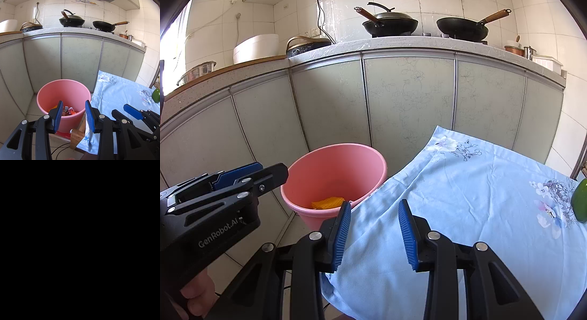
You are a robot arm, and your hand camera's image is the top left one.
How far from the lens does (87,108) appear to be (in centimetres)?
10.3

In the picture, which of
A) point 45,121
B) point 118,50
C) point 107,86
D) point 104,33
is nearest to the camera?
point 45,121

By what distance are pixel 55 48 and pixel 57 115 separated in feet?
2.193

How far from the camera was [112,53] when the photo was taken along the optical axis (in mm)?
746

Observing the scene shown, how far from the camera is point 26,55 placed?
0.597 metres

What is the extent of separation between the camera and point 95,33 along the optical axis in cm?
59.7

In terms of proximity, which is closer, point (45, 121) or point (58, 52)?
point (45, 121)

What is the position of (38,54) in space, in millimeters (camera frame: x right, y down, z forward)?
(-398, -248, 622)

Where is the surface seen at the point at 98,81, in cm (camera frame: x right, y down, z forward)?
(10.3, 0.7, 41.7)

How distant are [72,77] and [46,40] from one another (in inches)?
18.29

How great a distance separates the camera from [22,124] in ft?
0.171

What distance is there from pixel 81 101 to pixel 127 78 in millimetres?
936

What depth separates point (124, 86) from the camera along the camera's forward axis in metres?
0.402

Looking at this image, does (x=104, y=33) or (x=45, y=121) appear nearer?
(x=45, y=121)

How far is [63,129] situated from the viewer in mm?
299

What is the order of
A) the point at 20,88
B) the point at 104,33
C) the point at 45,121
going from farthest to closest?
the point at 104,33 → the point at 20,88 → the point at 45,121

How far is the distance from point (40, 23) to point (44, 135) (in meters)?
1.383

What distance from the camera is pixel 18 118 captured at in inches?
16.25

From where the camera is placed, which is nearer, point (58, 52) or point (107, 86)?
point (107, 86)

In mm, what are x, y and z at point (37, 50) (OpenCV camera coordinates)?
(-393, -283, 599)

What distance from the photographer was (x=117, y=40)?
65.2 cm

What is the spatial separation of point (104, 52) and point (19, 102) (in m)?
0.948

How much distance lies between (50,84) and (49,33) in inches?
19.20
